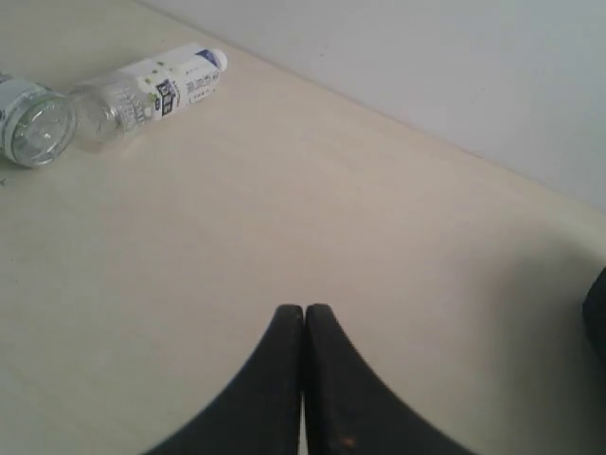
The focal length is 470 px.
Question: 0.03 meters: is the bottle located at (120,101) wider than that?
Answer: yep

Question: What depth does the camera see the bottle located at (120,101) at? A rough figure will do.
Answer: about 43 centimeters

